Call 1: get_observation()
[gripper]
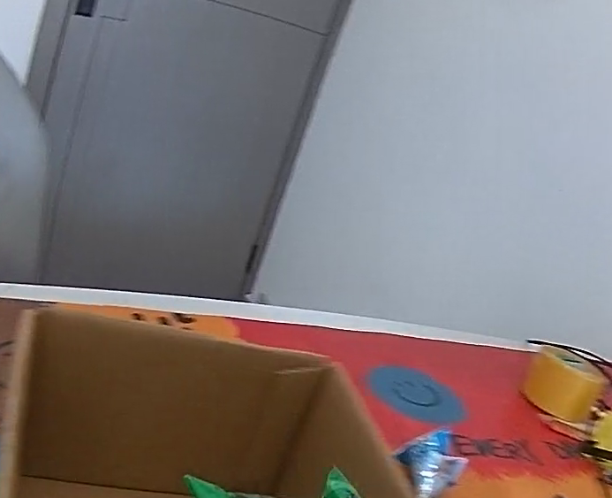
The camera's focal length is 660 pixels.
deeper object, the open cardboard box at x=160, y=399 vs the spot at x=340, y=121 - the spot at x=340, y=121
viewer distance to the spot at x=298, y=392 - 0.3 m
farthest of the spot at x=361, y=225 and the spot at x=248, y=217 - the spot at x=248, y=217
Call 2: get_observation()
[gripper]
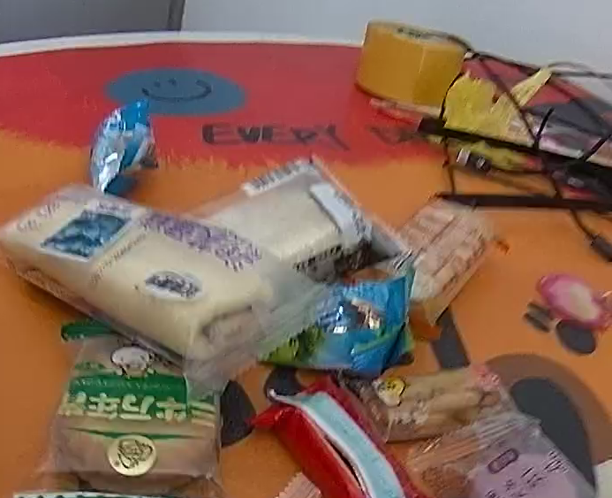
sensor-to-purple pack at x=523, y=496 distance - 0.2 m
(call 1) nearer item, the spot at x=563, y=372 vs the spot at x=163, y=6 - the spot at x=563, y=372
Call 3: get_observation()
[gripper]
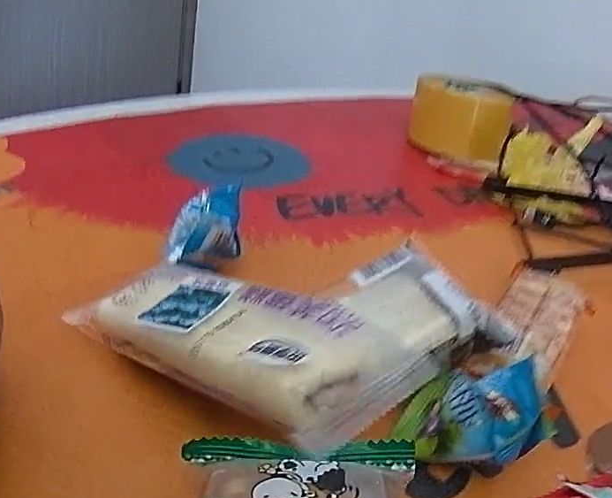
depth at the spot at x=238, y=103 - 0.5 m
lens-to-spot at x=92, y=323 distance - 0.3 m
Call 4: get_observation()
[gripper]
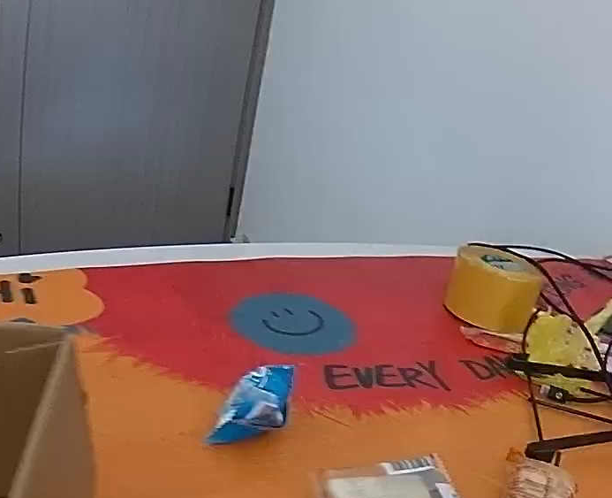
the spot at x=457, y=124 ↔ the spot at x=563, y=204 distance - 0.3 m
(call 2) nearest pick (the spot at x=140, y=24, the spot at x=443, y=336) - the spot at x=443, y=336
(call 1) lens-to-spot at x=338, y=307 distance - 1.8 m
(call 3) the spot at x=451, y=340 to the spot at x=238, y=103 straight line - 0.4 m
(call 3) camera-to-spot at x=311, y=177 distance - 0.4 m
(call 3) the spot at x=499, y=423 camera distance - 0.2 m
